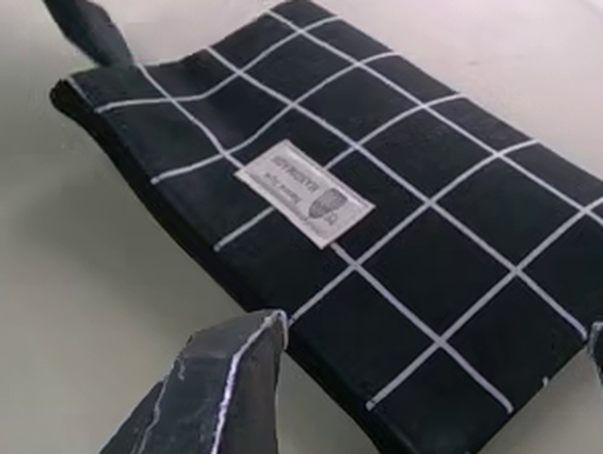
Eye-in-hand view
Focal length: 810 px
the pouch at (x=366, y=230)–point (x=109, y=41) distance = 16 cm.
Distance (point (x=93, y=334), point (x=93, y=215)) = 5 cm.
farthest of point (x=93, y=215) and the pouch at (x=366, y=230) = Point (x=93, y=215).
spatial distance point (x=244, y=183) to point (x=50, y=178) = 9 cm.
